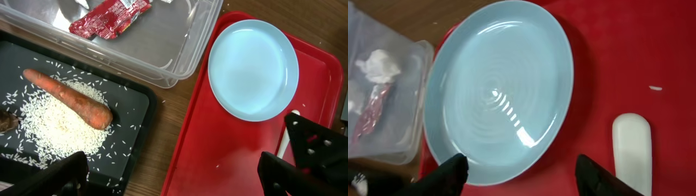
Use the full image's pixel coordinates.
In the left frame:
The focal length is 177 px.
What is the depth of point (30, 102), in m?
0.27
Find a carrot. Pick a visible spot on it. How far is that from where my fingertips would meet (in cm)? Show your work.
Where the fingertips would meet: pixel (172, 161), depth ≈ 9.5 cm
Carrot: pixel (68, 98), depth ≈ 25.0 cm
Forward = object depth − fingertip depth = 25.0 − 9.5 = 15.5 cm
Right of the fingertips ≈ -15.0 cm
Down from the fingertips ≈ -3.4 cm
Total distance = √(forward² + right² + down²) = √(15.5² + (-15.0)² + (-3.4)²) = 21.8 cm
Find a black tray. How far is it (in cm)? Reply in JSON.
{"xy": [136, 109], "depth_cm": 29.7}
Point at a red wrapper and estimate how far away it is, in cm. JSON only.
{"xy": [109, 16], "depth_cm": 27.4}
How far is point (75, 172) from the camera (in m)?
0.09
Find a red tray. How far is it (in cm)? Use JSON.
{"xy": [218, 158], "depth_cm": 32.5}
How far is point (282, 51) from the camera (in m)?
0.34
